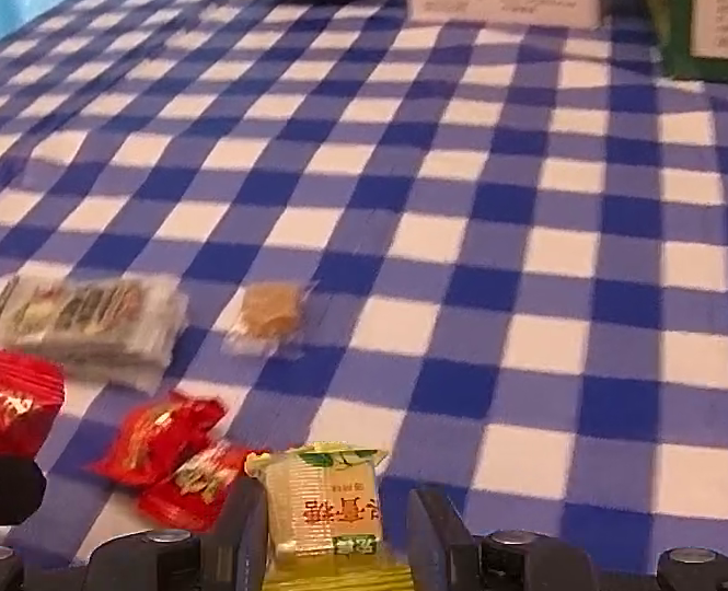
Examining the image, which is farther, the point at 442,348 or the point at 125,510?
the point at 442,348

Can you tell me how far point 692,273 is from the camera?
1.006ft

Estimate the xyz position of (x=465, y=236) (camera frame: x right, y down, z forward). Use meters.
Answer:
(0.042, -0.024, 0.339)

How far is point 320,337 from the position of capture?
0.990 ft

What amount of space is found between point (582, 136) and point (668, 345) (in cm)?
14.9

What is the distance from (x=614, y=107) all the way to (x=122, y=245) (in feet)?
0.855

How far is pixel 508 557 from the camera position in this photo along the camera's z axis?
0.096 metres

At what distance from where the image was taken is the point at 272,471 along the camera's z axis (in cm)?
14.4

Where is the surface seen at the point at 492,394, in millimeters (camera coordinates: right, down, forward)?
(43, 33, 271)

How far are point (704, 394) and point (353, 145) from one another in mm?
220

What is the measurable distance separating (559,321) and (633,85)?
0.198 metres

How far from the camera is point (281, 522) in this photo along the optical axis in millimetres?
135

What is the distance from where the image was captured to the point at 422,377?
281 millimetres

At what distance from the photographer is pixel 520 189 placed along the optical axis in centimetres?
36.1

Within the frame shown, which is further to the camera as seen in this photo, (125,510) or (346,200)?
(346,200)

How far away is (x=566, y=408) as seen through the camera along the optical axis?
262 millimetres

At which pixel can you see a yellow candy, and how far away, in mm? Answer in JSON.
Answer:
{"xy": [324, 523], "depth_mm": 135}

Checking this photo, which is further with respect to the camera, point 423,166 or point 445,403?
point 423,166
